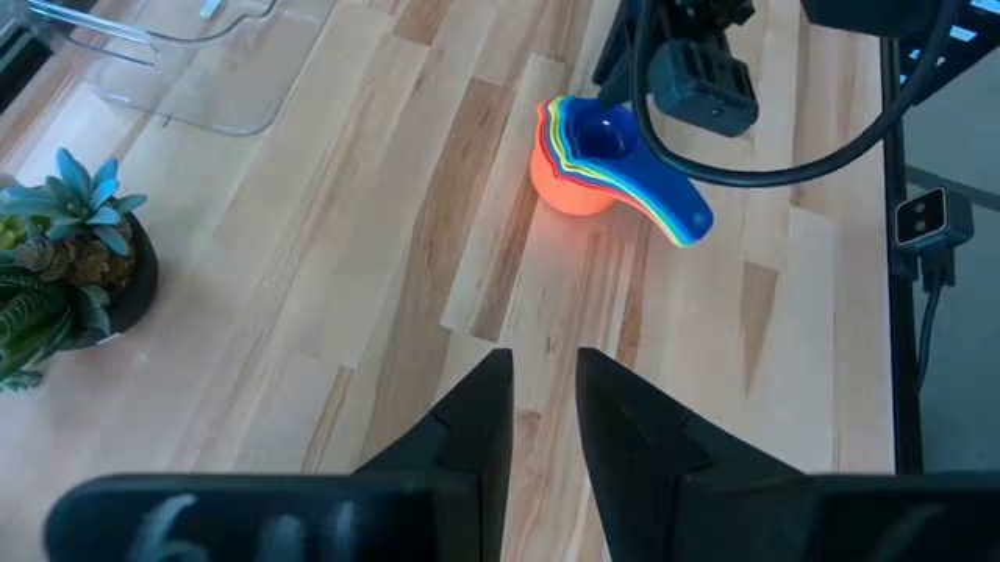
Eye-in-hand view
How deep is the measuring cups @ <602, 160> relative to the fingertips, in the gripper's pointing direction?
=> 27.8 centimetres
How far across, left or right, is the measuring cups @ <602, 160> from the jaws?
=> right 6.0 centimetres
Homework: given the wrist camera view, must the robot's hand move up or down to point directly at the measuring cups @ <602, 160>?
=> up
